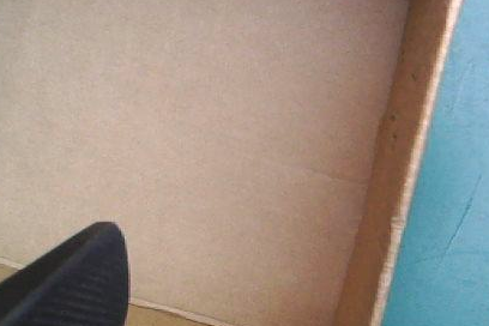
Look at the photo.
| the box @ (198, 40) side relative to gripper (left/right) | Left. |
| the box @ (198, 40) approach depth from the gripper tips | 0.17 m. |
